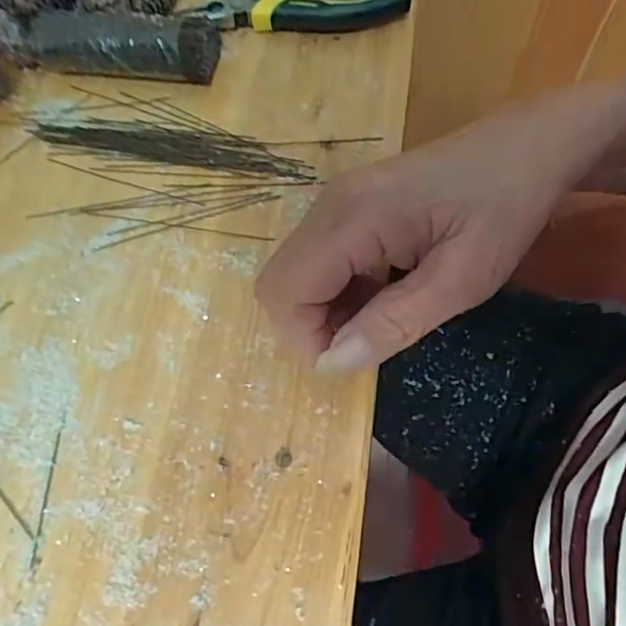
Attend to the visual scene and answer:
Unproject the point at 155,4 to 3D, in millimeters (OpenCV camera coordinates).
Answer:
(-98, -192, 335)

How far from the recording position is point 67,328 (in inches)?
10.23

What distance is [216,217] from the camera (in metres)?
0.284

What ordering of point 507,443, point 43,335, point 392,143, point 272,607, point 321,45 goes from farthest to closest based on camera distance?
point 507,443 → point 321,45 → point 392,143 → point 43,335 → point 272,607

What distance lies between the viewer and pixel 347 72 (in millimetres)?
322

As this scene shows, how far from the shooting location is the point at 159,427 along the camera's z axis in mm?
238

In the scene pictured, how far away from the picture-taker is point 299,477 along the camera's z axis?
22.8 centimetres

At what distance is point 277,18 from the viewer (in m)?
0.331

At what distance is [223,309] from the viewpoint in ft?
0.857

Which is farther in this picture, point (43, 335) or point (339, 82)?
point (339, 82)

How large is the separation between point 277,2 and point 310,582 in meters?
0.315

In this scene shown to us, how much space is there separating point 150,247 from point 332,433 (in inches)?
5.23

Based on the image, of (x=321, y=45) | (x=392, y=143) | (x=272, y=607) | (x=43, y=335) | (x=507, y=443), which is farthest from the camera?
(x=507, y=443)

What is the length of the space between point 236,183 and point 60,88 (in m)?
0.135

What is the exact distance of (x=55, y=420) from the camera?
0.789 feet

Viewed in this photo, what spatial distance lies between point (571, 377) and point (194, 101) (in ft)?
0.975

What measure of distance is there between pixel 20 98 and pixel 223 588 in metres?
0.300

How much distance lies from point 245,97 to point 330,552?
0.250m

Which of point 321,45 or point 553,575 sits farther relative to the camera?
point 321,45

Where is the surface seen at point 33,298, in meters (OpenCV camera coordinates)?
(-0.139, -0.007, 0.269)

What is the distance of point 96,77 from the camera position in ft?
1.075

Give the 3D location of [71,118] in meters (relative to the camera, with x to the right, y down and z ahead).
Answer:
(-0.142, -0.114, 0.317)

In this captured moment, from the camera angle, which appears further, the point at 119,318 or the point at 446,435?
the point at 446,435
